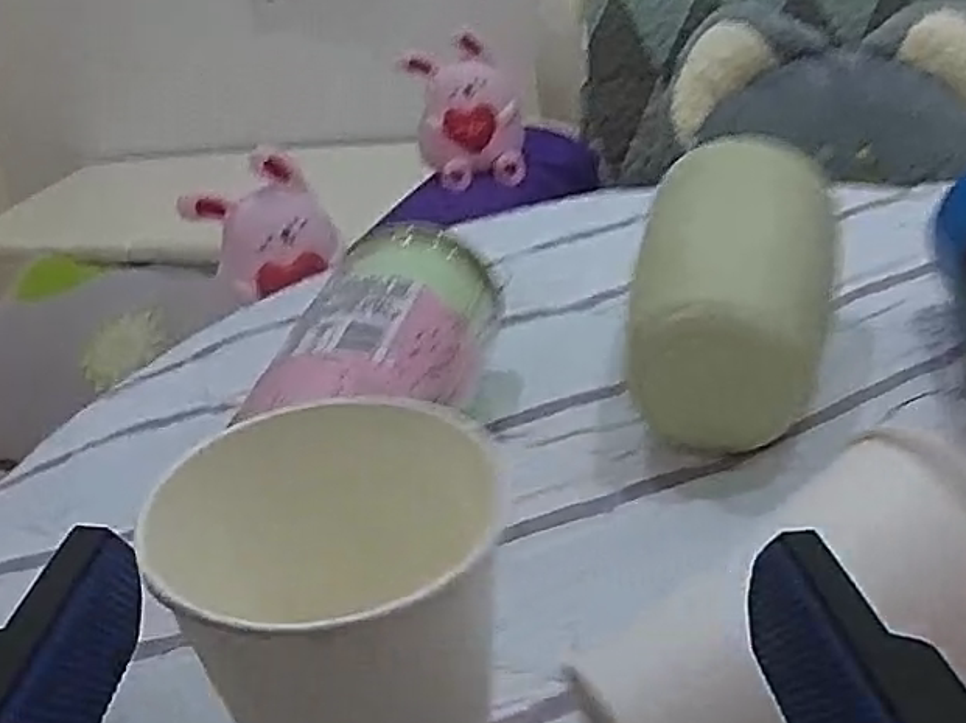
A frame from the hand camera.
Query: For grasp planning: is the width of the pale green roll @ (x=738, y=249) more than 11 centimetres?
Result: no
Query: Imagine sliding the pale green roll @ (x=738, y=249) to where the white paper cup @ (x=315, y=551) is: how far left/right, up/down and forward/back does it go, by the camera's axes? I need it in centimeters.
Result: left: 12.3 centimetres, down: 7.1 centimetres, back: 9.7 centimetres
